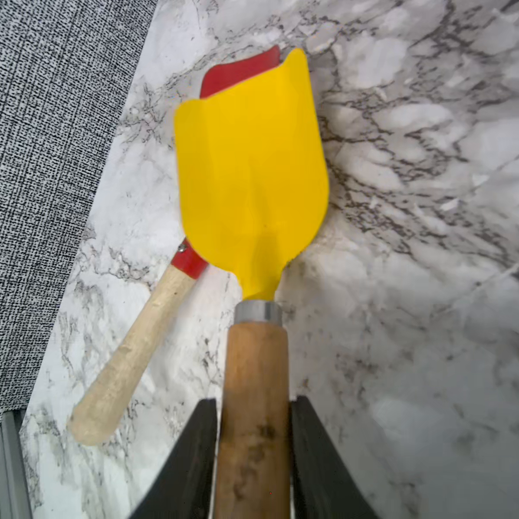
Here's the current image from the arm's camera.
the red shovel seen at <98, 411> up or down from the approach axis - down
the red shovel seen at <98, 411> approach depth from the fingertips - 3 centimeters
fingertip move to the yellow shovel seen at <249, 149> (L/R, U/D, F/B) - left 0 centimeters; up 7 centimeters; forward 6 centimeters
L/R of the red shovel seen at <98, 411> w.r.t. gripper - left
